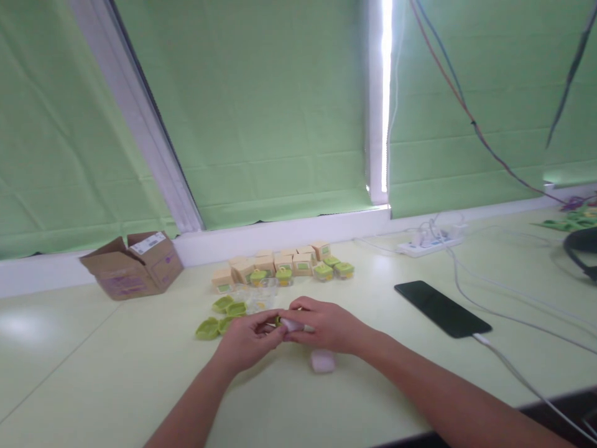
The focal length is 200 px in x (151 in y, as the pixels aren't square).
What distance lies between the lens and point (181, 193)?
71.0 cm

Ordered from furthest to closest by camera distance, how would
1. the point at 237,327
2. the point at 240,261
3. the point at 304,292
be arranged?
the point at 240,261 → the point at 304,292 → the point at 237,327

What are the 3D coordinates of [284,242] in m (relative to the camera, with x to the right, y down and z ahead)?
(-0.058, 0.097, 0.804)

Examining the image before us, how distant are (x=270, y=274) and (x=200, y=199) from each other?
471 mm

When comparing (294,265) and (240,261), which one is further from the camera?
(240,261)

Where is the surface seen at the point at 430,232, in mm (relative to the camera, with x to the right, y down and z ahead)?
(412, 35, 655)

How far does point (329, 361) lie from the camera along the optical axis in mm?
301

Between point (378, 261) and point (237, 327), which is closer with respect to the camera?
point (237, 327)

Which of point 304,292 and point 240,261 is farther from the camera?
point 240,261

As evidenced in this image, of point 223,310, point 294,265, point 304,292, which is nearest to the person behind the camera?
point 223,310

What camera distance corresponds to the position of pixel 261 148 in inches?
29.50

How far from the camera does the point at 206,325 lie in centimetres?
40.6

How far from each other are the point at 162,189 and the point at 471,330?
941 mm

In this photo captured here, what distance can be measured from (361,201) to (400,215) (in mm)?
165

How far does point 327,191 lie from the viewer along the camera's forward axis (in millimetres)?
847

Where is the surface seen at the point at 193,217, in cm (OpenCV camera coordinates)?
(-39.9, -3.1, 75.2)

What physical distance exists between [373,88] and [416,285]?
822 millimetres

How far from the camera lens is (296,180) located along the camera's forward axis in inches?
32.02

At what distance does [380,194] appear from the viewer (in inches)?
33.64

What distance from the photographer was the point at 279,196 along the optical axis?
2.675ft

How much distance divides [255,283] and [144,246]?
1.168ft

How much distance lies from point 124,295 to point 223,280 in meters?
0.31

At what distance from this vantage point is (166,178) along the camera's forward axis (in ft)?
2.25
